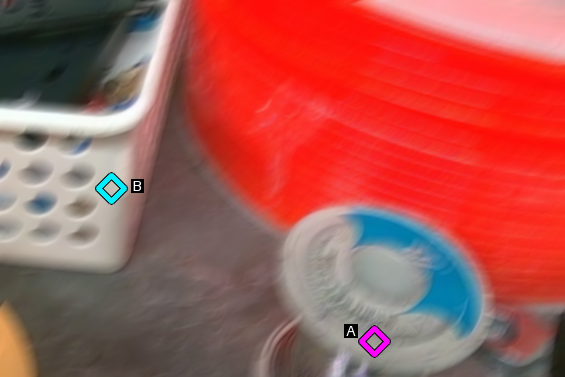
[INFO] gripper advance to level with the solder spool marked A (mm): 44
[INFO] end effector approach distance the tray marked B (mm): 106
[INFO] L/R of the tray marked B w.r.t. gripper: left
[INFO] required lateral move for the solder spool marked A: right
